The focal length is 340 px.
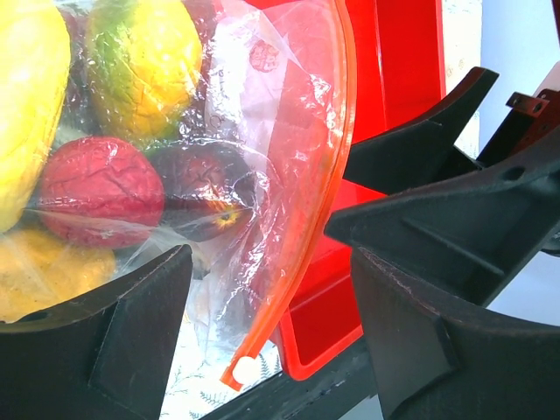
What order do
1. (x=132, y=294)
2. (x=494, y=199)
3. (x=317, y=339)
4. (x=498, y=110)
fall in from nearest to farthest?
1. (x=132, y=294)
2. (x=494, y=199)
3. (x=317, y=339)
4. (x=498, y=110)

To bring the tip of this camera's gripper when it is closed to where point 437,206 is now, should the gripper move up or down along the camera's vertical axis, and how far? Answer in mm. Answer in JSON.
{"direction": "up", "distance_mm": 21}

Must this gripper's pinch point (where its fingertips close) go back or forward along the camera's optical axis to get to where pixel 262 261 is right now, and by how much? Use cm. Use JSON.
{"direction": "forward", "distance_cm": 4.0}

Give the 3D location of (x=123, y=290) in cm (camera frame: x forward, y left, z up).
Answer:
(9.2, 4.0, -2.1)

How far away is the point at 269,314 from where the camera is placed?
0.19 meters

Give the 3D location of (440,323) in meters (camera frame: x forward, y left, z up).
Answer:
(0.070, -0.035, -0.023)

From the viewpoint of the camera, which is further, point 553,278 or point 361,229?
point 553,278

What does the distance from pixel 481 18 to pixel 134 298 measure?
0.74 metres

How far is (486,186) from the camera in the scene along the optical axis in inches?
5.46

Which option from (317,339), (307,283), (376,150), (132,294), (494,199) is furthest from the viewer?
(307,283)

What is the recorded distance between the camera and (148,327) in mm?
100

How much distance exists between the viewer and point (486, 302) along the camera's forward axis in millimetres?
153

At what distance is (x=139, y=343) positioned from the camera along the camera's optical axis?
94 mm

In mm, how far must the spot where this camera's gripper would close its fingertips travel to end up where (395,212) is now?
60

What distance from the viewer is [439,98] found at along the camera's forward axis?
401 millimetres

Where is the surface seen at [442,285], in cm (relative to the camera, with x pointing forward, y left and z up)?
(16.4, -8.1, -3.5)

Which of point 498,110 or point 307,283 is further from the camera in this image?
point 498,110

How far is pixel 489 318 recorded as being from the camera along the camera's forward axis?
0.237 feet

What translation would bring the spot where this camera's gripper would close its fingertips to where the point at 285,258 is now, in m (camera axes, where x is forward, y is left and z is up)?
(0.039, -0.008, -0.007)

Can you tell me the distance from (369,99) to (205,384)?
0.38 metres

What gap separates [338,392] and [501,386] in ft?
1.54

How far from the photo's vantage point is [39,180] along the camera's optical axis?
0.16 meters

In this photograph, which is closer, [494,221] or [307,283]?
[494,221]

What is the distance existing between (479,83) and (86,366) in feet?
0.81

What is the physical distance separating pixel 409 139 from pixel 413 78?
23.3cm

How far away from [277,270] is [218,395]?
0.23 meters

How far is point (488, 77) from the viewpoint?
21.0 cm
